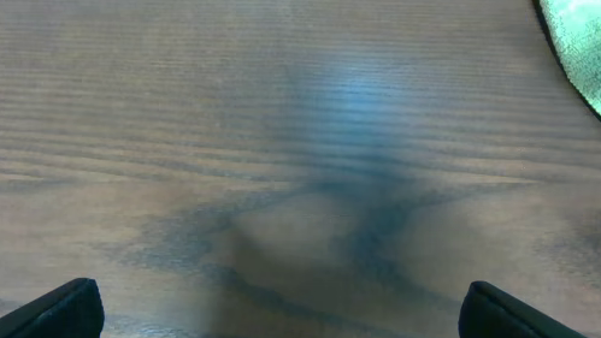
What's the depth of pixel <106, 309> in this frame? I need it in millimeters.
About 180 mm

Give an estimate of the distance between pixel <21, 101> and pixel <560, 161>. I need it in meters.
About 0.310 m

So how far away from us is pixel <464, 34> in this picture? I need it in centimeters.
About 25.2 cm

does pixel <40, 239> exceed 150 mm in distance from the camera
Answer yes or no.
Yes

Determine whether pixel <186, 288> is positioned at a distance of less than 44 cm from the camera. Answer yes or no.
Yes

